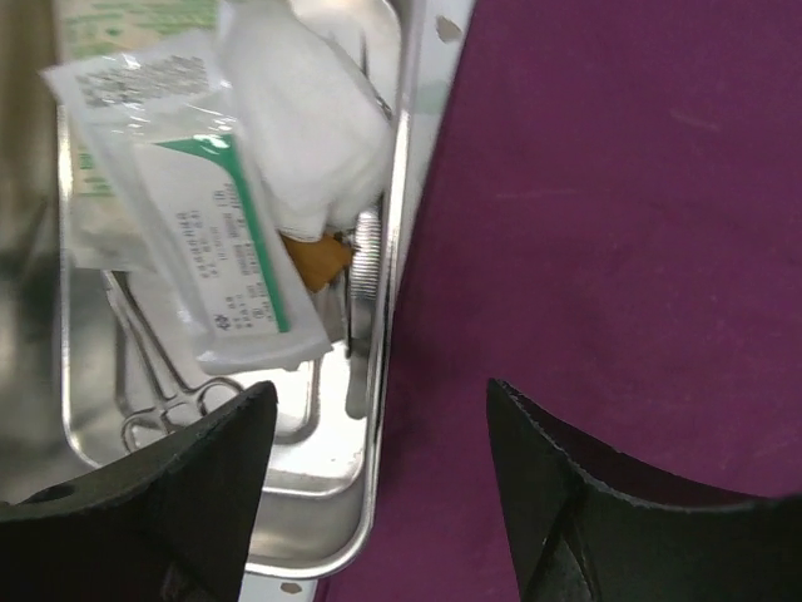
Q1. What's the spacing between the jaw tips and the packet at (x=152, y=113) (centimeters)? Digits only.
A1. 11.7

